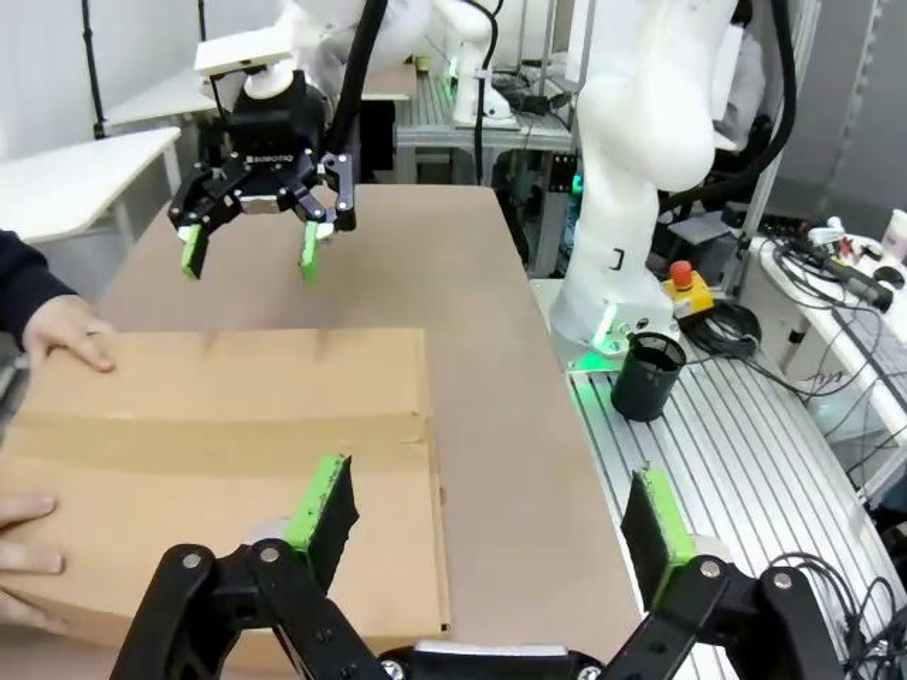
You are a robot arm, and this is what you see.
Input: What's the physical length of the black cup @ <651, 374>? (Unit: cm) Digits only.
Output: 12.5
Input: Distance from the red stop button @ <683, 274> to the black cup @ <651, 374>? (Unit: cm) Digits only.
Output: 25.5
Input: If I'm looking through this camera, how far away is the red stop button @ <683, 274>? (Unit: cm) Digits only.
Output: 79.8
